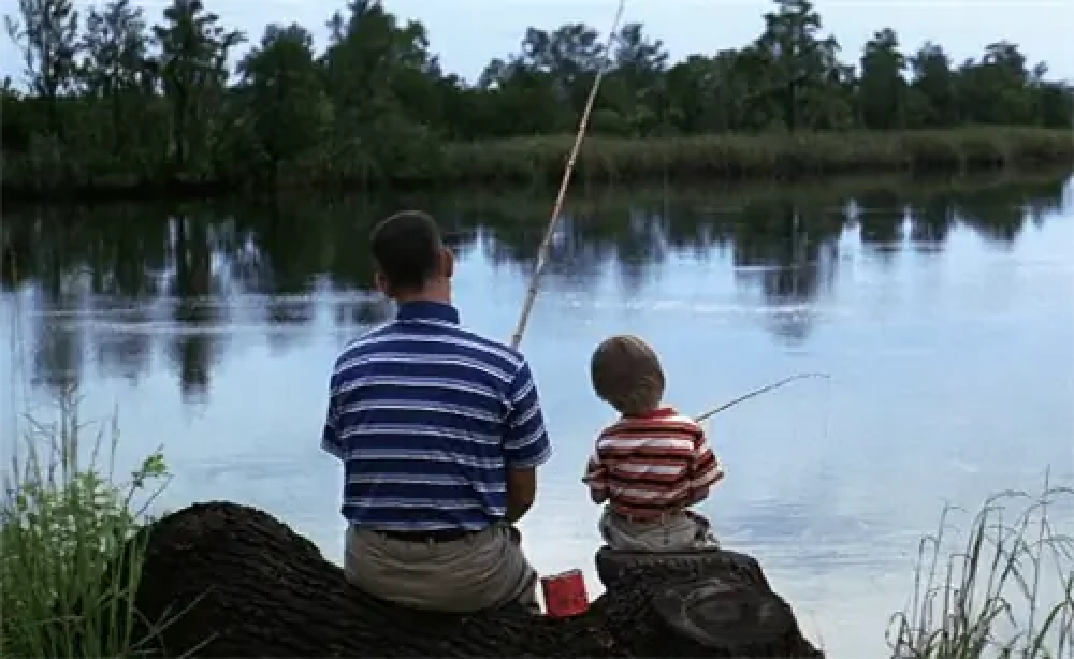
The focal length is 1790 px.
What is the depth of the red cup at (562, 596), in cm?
303.3
